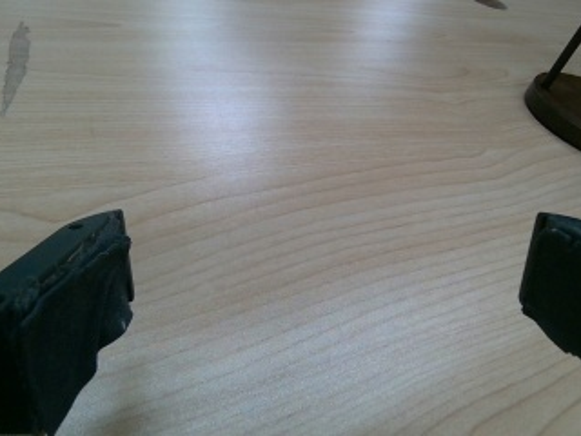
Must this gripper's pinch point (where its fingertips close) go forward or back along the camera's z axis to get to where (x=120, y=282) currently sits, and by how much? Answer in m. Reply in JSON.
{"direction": "back", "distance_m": 0.034}

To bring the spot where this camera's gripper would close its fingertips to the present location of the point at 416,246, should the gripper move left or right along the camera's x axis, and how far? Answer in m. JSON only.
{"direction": "right", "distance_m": 0.044}

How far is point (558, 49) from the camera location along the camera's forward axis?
0.400 metres

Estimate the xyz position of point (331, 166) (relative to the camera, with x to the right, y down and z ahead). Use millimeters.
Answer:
(20, -25, 190)

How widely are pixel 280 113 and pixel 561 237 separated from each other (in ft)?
0.528

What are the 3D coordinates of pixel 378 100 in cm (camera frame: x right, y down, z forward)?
(5.5, -7.3, 24.5)

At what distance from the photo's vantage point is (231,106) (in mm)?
207

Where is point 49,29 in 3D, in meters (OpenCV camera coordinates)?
(-0.140, -0.110, 0.224)

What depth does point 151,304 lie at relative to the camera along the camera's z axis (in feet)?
0.402

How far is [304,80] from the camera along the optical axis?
244mm

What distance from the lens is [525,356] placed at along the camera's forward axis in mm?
138

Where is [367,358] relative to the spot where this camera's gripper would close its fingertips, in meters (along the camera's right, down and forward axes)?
(0.016, 0.038, 0.013)

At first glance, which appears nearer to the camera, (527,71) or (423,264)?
(423,264)

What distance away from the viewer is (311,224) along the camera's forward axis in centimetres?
16.1

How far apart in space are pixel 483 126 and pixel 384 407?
202mm

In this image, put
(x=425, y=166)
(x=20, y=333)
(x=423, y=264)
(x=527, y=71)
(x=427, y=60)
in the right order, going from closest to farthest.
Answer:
(x=20, y=333) → (x=423, y=264) → (x=425, y=166) → (x=427, y=60) → (x=527, y=71)

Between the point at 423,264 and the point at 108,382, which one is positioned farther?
the point at 423,264

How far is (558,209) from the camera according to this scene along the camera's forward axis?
0.205 metres

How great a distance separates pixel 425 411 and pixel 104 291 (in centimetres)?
9.8

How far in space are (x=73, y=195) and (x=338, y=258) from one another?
0.338 ft

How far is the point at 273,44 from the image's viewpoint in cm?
27.0

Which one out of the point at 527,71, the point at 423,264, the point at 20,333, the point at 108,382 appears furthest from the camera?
the point at 527,71

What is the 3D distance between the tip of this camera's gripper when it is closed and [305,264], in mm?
35

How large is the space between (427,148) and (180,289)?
0.516 ft

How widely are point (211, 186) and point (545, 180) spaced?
0.186 m

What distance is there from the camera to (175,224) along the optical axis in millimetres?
146

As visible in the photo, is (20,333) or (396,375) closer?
(20,333)
